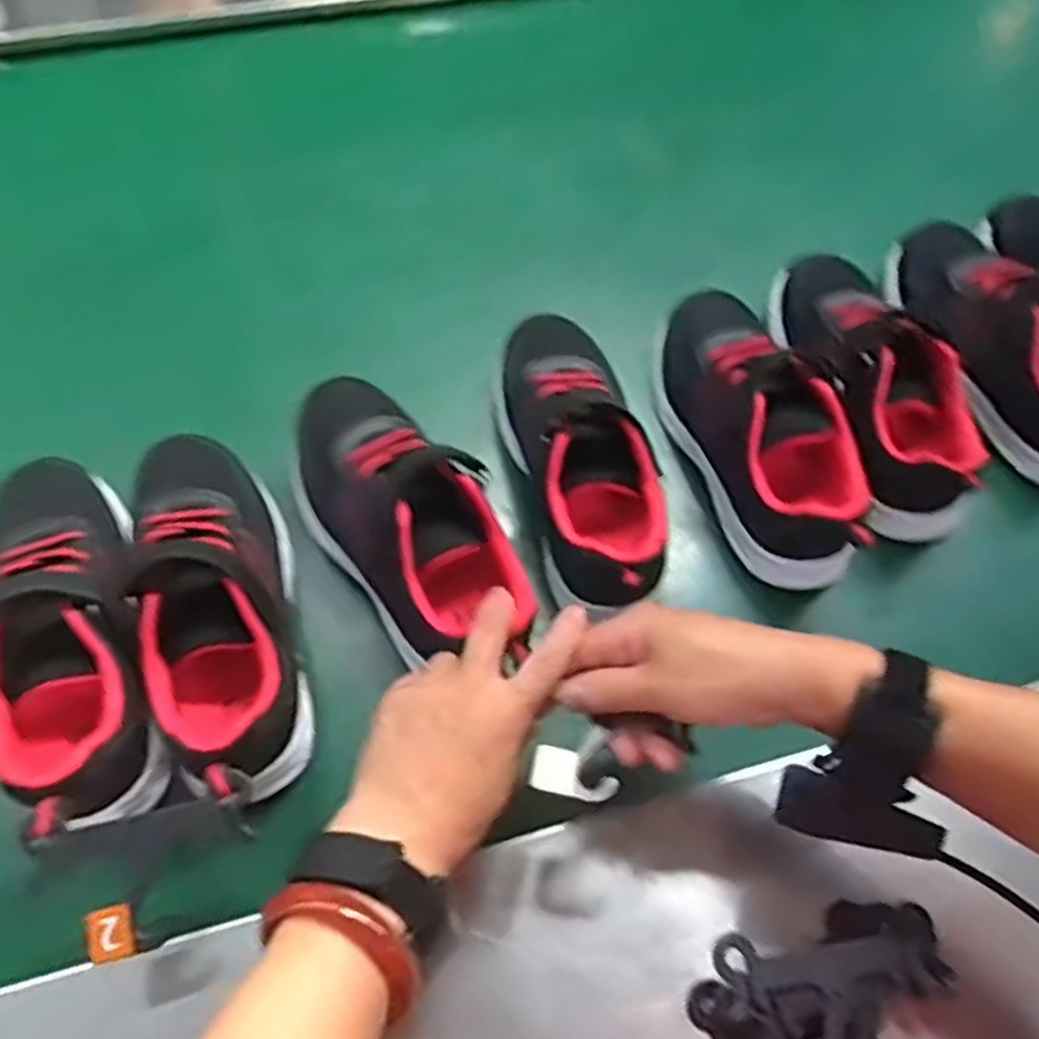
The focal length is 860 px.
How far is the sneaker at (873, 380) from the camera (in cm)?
59.1
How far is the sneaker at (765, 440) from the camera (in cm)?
57.4
